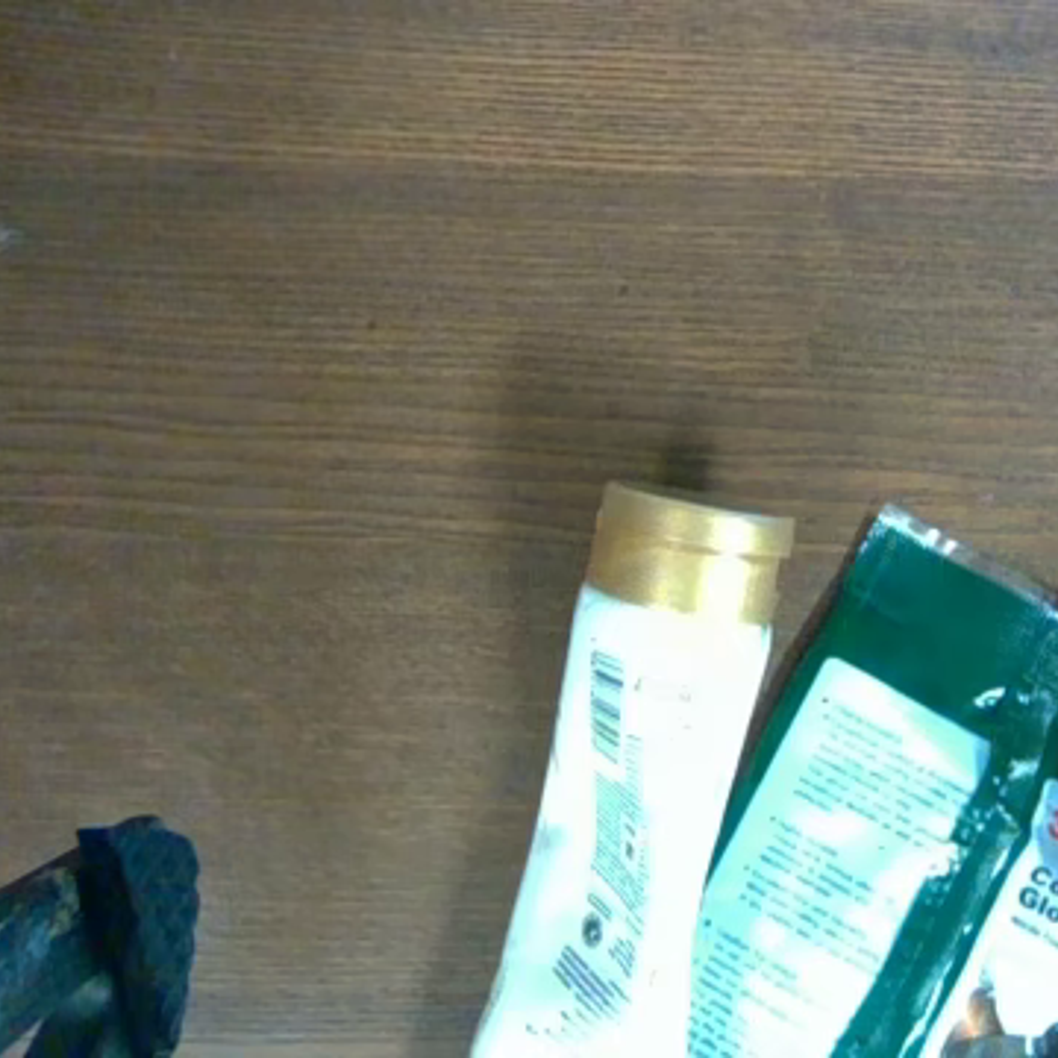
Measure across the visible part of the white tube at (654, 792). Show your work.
Real size ≈ 4.4 cm
Endpoints: (548, 770), (723, 807)
Size in pixels = √((723 − 548)² + (807 − 770)²) = 179 px
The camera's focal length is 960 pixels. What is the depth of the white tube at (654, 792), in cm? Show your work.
Distance = focal length × real size ÷ size in pixels = 960 × 4.4 ÷ 179 = 23.6 cm
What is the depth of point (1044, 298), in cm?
26.8
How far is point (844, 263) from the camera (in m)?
0.267
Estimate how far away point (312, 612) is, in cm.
26.7
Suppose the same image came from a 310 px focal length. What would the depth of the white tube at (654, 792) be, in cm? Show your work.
Distance = focal length × real size ÷ size in pixels = 310 × 4.4 ÷ 179 = 7.6 cm
